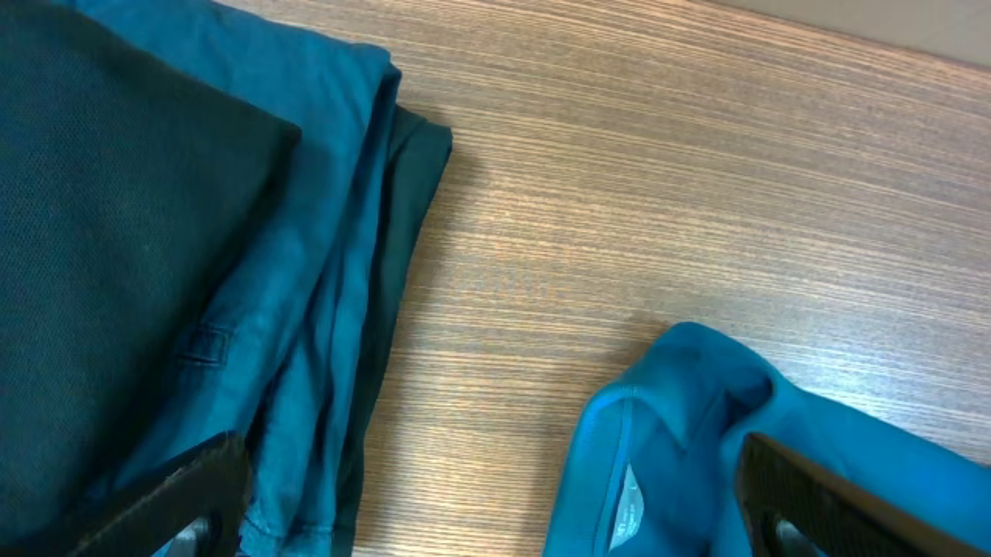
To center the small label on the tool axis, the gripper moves 7.4 centimetres right and 15.3 centimetres down.
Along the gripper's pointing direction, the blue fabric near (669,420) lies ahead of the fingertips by 12.7 centimetres.
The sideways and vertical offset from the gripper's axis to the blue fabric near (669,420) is 8.9 centimetres right and 10.4 centimetres down.
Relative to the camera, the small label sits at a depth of 27.1 centimetres.
